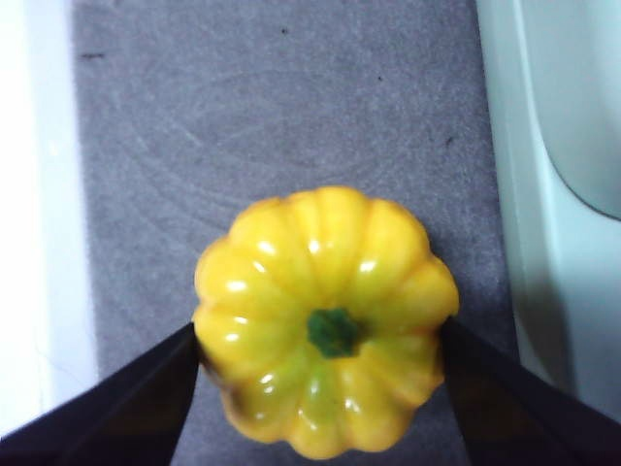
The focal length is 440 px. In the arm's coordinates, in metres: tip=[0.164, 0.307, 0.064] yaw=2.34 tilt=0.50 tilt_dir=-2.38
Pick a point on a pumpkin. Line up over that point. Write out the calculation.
Pumpkin: pixel (324, 315)
Where the gripper would land: (321, 336)
Offset right in the picture ≈ 0.001 m
Offset up in the picture ≈ 0.006 m
Picture right, in the arm's axes = (cos(yaw), sin(yaw)) = (cos(2.34), sin(2.34)) = (-0.696, 0.718)
Picture up, in the arm's axes = (-sin(yaw), cos(yaw)) = (-0.718, -0.696)
Move = offset right * picture right + offset up * picture up = 0.001 * (-0.696, 0.718) + 0.006 * (-0.718, -0.696) = (-0.005, -0.003) m
New position = tip + move = (0.164, 0.307) + (-0.005, -0.003) = (0.159, 0.304) m
Distance to move = sqrt((-0.005)^2 + (-0.003)^2) = 0.006 m
Already lined up (within 0.02 m)? 0.006 < 0.02, so yes
